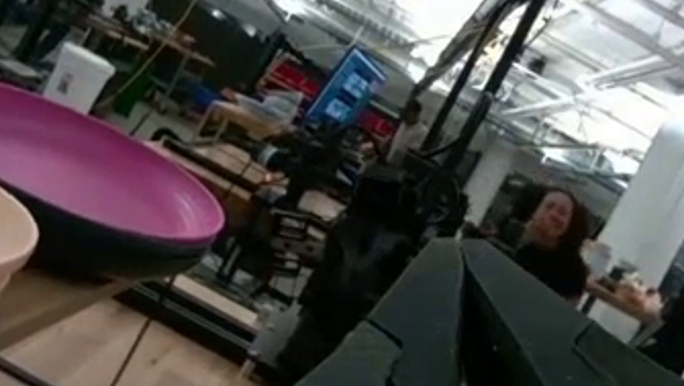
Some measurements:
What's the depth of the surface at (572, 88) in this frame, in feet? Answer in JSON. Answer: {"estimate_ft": 17.2}
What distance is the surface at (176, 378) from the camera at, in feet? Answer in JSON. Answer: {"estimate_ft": 2.1}
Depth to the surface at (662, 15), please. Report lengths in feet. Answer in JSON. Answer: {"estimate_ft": 13.8}
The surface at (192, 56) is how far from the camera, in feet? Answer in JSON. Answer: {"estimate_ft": 18.3}
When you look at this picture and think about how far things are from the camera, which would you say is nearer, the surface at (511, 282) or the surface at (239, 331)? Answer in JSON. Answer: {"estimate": "surface at (511, 282)"}
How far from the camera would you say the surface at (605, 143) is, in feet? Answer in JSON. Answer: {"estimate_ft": 17.0}
